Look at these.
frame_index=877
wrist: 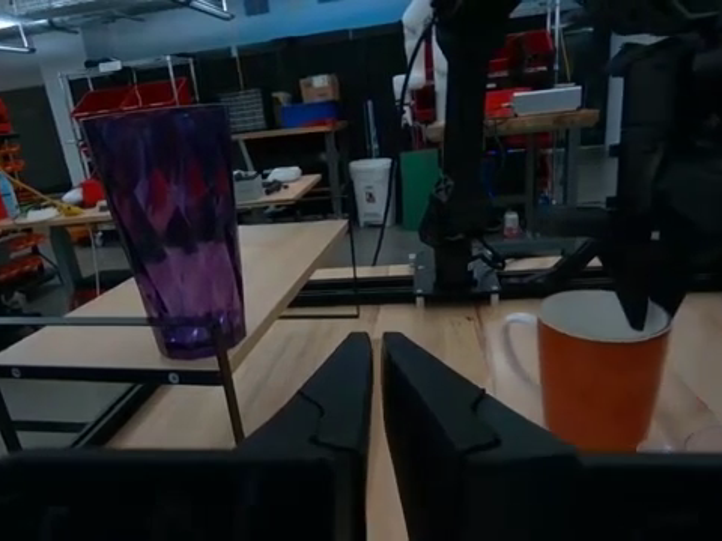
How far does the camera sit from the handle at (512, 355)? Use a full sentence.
The handle at (512, 355) lies at roughly 58 cm from the camera.
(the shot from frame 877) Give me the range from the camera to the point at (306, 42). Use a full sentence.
Along the camera's viewing axis, the point at (306, 42) is 408 cm out.
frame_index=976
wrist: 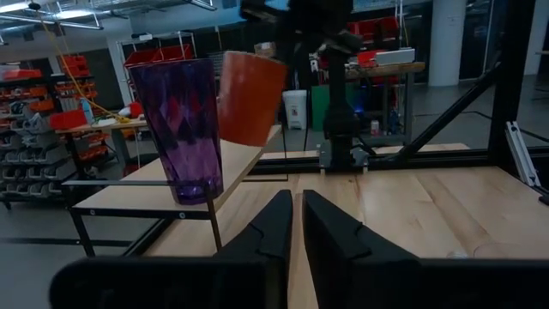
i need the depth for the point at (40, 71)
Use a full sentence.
Along the camera's viewing axis, the point at (40, 71) is 275 cm out.
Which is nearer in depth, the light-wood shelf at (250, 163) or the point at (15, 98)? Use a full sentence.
From the camera's viewpoint, the closer of the light-wood shelf at (250, 163) and the point at (15, 98) is the light-wood shelf at (250, 163).
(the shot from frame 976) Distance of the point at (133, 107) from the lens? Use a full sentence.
The depth at the point at (133, 107) is 272 cm.
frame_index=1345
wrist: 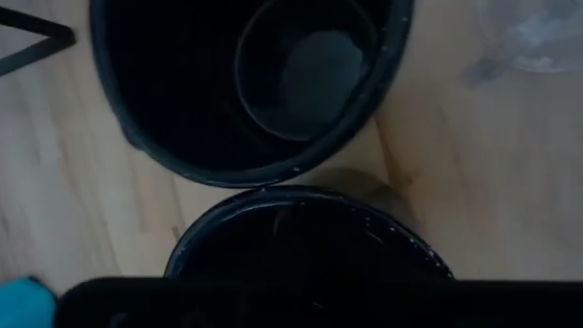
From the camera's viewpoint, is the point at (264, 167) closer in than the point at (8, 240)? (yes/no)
yes
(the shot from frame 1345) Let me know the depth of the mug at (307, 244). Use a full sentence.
From where the picture was taken, the mug at (307, 244) is about 7 cm away.
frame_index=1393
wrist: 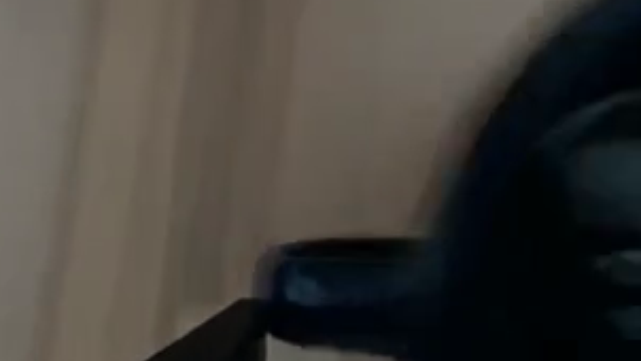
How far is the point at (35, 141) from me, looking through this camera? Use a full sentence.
The distance between the camera and the point at (35, 141) comes out to 17 cm.
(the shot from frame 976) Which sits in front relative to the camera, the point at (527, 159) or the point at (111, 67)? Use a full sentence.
In the comparison between the point at (527, 159) and the point at (111, 67), the closer to the camera is the point at (527, 159).
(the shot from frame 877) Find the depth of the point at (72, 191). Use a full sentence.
Judging by eye, the point at (72, 191) is 274 cm from the camera.
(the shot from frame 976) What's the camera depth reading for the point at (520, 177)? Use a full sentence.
Judging by eye, the point at (520, 177) is 59 cm from the camera.
